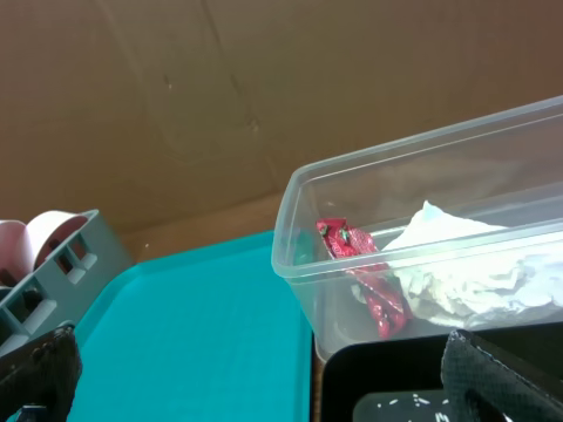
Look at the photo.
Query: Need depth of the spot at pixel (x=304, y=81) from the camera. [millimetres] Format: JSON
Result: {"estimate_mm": 560}
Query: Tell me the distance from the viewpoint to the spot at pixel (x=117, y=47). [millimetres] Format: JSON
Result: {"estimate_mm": 563}
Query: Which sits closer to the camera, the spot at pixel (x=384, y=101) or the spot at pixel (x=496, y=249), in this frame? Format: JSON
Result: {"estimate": "spot at pixel (x=496, y=249)"}
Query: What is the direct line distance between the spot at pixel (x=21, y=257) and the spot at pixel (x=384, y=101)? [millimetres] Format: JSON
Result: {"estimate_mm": 543}
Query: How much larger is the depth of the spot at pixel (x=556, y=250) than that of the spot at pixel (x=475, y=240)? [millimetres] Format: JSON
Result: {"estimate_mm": 67}
